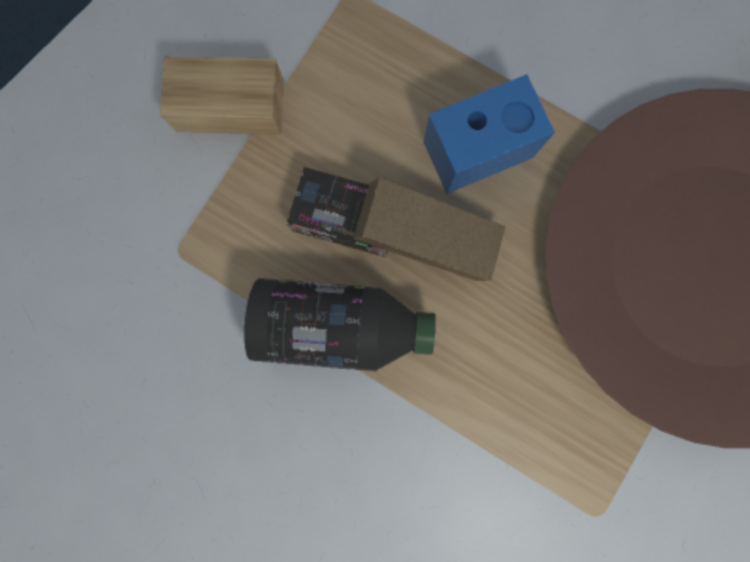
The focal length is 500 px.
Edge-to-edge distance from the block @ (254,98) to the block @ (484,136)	11cm
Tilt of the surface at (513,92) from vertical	89 deg
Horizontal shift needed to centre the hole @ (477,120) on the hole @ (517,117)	3cm
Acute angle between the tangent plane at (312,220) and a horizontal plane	0 deg
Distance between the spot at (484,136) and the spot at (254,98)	17cm
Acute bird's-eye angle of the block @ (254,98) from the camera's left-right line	2 deg
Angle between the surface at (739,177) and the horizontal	2 deg
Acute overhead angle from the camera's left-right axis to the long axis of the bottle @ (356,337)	5 deg
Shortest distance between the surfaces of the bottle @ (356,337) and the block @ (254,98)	12cm
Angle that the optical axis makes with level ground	84 deg
